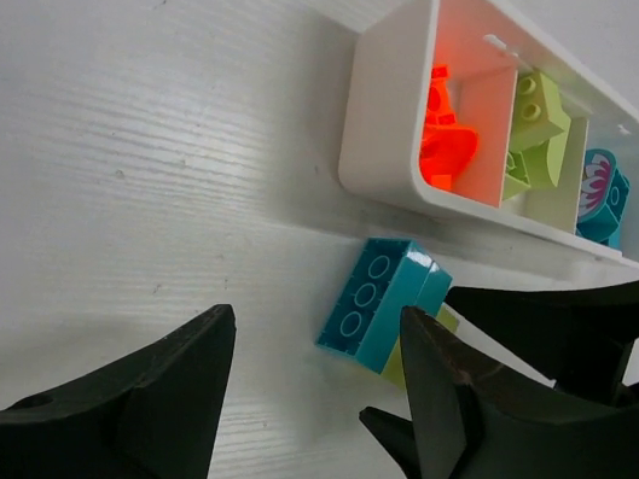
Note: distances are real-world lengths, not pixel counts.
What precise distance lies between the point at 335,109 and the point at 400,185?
0.220 ft

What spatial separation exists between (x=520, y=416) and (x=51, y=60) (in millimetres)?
179

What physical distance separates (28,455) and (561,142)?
0.309 m

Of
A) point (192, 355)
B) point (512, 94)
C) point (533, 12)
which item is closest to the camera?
point (192, 355)

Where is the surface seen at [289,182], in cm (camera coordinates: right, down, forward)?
(-1.4, -2.6, 22.1)

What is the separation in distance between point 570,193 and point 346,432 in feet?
0.678

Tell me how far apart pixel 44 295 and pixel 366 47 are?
0.553ft

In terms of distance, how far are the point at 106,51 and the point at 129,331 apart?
0.338ft

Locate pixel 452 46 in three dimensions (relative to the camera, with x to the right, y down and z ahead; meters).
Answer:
(0.067, -0.097, 0.238)

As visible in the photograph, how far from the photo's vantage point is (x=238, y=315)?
20.8 cm

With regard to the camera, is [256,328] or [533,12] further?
[533,12]

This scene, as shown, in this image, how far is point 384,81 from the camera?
0.662 feet

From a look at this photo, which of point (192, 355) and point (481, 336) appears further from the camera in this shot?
point (481, 336)

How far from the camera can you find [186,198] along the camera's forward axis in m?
0.194

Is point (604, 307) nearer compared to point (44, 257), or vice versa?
point (44, 257)

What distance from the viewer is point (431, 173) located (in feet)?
0.814

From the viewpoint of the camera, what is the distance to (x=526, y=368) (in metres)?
0.341

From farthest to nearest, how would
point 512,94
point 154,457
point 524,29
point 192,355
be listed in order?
point 512,94 > point 524,29 > point 192,355 > point 154,457

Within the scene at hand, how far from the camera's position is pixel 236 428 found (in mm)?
208

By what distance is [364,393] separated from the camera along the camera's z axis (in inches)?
9.85

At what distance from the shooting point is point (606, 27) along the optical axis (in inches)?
15.57

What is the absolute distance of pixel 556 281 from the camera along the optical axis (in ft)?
1.192

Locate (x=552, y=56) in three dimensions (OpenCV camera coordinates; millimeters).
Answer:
(119, -93, 238)
